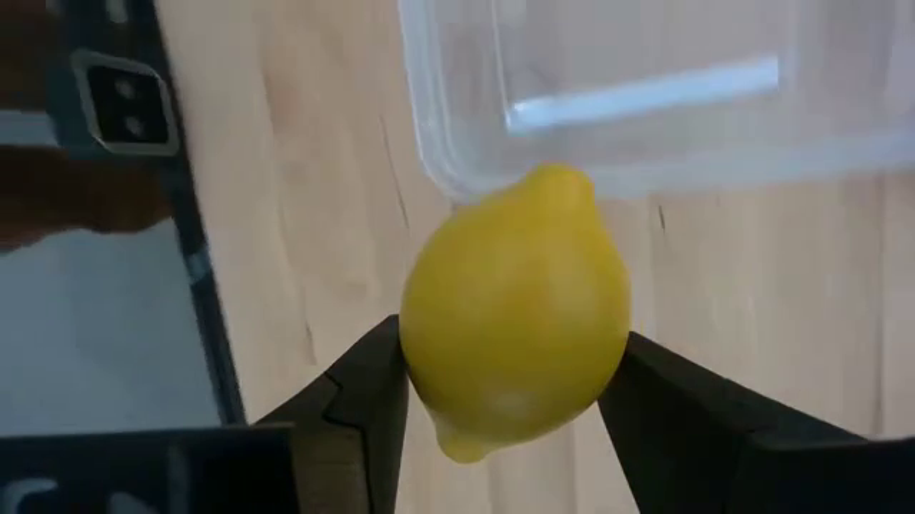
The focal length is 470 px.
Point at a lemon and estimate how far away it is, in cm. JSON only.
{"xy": [516, 304], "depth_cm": 7.9}
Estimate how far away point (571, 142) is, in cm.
21.7
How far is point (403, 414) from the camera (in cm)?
9.4
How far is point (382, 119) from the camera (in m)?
0.235
